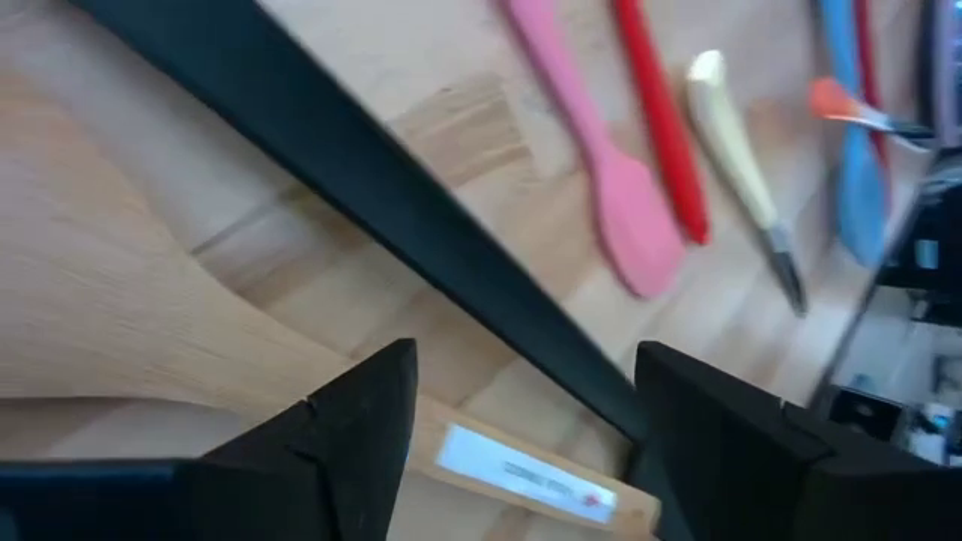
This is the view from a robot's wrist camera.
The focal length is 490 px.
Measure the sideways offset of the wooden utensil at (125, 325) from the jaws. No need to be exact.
8 cm left
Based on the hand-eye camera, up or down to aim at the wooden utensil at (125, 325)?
up
